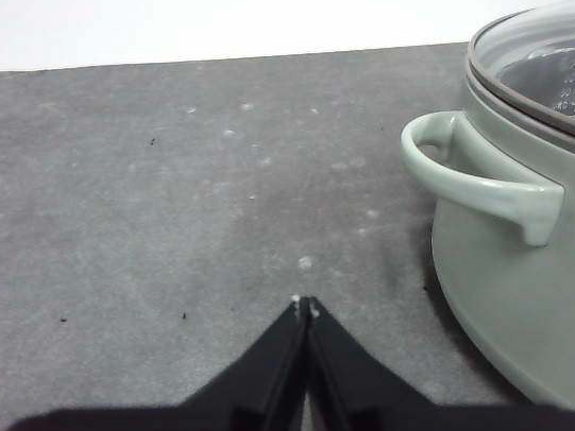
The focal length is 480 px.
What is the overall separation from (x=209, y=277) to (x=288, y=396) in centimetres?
22.5

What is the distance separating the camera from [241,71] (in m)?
0.671

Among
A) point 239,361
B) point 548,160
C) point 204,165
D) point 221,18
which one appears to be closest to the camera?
point 239,361

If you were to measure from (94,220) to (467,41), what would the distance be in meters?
0.601

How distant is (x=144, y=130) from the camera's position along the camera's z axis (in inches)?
20.63

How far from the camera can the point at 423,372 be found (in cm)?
24.4

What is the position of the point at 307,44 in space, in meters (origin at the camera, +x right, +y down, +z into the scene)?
(0.031, -0.260, 0.731)

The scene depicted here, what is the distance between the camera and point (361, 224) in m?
0.354

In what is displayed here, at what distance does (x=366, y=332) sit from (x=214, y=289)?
0.100 m

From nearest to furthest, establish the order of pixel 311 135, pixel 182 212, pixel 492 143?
pixel 492 143, pixel 182 212, pixel 311 135

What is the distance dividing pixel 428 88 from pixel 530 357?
17.33 inches

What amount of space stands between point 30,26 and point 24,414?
24.55 inches

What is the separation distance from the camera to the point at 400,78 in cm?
61.0

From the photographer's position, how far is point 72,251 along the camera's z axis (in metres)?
0.350

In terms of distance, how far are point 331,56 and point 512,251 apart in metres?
0.575

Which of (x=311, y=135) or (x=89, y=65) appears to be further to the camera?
(x=89, y=65)

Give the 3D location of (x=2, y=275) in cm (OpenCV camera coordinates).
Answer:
(-19.1, 4.0, 33.4)

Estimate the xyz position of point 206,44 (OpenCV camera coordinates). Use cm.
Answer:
(-11.9, -25.4, 72.1)

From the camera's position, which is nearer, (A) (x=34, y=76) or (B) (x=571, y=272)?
(B) (x=571, y=272)

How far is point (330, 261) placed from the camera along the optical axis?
321mm

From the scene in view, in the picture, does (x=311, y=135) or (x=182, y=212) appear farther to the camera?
(x=311, y=135)

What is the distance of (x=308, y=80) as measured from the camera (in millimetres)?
629

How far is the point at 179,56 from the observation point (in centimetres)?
72.9
